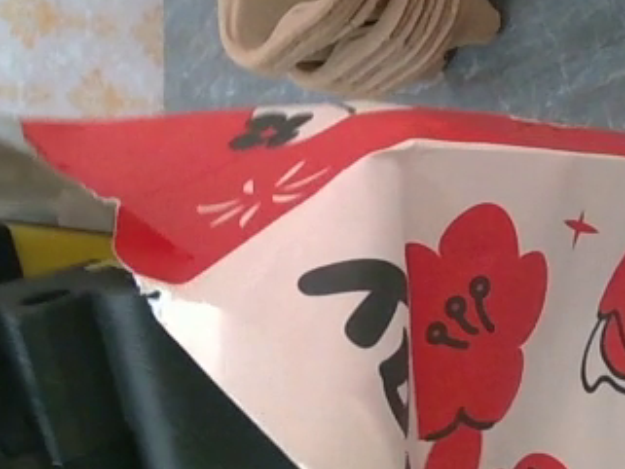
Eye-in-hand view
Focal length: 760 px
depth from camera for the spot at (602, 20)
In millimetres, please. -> 331 mm, roughly.
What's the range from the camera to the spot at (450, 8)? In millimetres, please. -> Its depth is about 331 mm.
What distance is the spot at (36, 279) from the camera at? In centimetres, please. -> The camera is 11 cm from the spot at (36, 279).
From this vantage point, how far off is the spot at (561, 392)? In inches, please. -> About 5 in.
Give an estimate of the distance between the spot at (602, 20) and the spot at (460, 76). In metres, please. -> I get 0.09 m.
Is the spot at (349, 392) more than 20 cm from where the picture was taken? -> no
